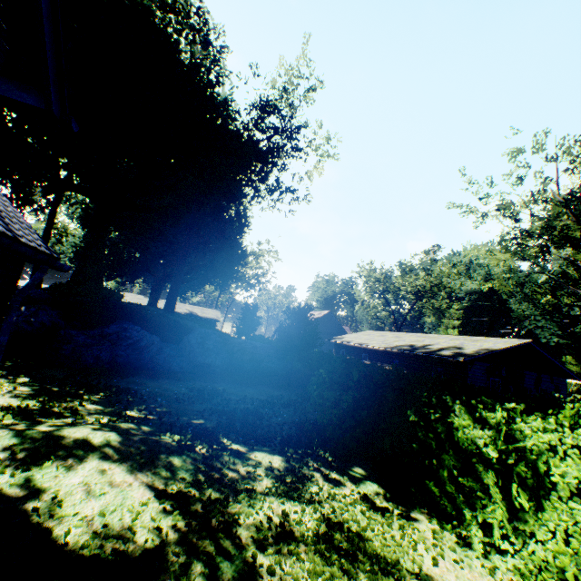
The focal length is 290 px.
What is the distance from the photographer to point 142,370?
47.7ft

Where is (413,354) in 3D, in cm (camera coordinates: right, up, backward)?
(1063, -553, -2509)

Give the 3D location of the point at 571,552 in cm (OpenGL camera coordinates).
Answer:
(359, -335, -371)

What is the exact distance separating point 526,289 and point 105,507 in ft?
214

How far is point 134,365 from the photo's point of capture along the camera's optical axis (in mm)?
14484

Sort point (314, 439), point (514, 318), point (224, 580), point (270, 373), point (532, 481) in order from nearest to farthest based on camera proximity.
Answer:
point (224, 580) → point (532, 481) → point (314, 439) → point (270, 373) → point (514, 318)

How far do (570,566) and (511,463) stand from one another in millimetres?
2573

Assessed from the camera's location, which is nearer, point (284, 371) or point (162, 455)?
point (162, 455)

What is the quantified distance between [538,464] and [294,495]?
400 cm

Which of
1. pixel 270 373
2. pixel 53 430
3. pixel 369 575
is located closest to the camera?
pixel 369 575

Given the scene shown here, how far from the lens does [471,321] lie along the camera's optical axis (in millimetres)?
75688

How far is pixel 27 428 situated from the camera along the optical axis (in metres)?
5.55

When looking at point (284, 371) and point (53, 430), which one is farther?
point (284, 371)

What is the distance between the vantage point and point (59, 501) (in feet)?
12.8

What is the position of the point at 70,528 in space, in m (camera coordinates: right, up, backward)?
(-2.64, -2.86, -3.48)

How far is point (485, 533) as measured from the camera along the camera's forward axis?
5.14 m

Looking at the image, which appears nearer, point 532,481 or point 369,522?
point 532,481

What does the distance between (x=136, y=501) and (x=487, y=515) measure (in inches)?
220

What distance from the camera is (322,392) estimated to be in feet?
26.4

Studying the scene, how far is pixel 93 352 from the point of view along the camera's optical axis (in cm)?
1352

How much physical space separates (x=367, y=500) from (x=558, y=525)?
2.96 metres

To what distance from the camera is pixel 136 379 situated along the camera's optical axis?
1260cm

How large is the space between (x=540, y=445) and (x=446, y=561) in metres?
2.31
